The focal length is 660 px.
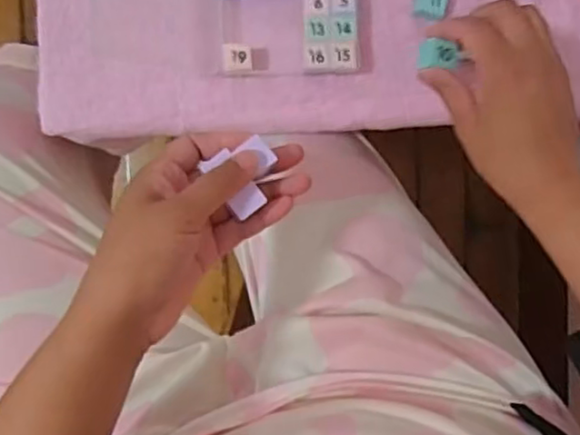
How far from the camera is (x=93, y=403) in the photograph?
0.349 m

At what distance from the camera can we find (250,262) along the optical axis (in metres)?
0.575

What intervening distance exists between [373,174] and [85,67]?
249mm

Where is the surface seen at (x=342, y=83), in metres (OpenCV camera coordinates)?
(0.042, -0.110, 0.532)

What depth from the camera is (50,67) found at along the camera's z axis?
1.724 feet

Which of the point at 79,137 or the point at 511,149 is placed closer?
the point at 511,149

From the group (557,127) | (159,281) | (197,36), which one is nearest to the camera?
(159,281)

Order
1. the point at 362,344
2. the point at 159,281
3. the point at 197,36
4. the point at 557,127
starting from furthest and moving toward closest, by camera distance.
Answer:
the point at 197,36 > the point at 362,344 > the point at 557,127 > the point at 159,281

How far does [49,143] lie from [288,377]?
0.288 metres

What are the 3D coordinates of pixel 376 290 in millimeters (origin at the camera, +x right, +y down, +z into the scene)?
(63, 52, 477)

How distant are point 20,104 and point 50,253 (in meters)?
0.150

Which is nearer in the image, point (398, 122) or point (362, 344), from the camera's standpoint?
point (362, 344)

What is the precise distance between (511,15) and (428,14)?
10.0 cm

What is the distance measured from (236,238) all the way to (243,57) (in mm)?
170

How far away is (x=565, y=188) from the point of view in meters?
0.398

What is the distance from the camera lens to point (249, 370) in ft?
1.683

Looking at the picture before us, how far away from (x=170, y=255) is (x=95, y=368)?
0.069 m

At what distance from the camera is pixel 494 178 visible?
423 millimetres

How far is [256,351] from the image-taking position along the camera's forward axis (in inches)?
20.25

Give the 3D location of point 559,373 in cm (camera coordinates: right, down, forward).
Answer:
(21.3, 12.3, 52.1)

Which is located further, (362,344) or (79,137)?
(79,137)

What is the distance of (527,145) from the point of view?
0.405 metres

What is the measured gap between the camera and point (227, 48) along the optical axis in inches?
20.14
